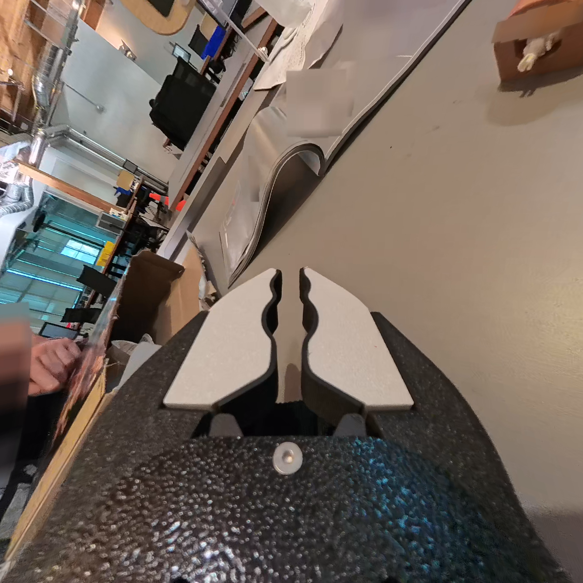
> What's the depth to the spot at <194, 29>, in inches? Digits only.
179.3
> Tell me how far into the scene the spot at <313, 379> sits, measured from the camera. Measure in inches. Digits only.
2.7
> distance camera the spot at <421, 406>
Measure in inches. Digits only.
2.5
